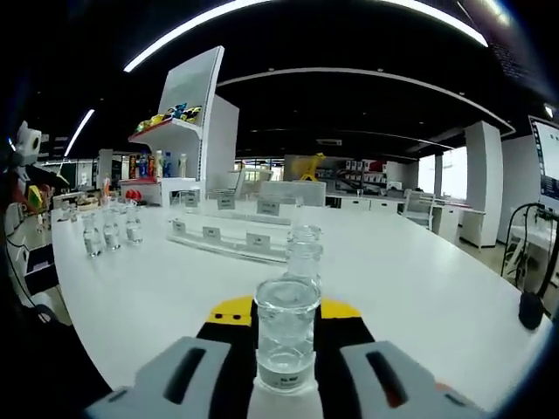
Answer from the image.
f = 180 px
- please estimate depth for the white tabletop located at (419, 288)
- 0.231 m
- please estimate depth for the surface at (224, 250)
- 0.376 m
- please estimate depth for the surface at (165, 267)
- 0.271 m
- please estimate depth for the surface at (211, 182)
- 3.099 m
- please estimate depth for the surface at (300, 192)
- 1.269 m
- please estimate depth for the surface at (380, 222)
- 0.771 m
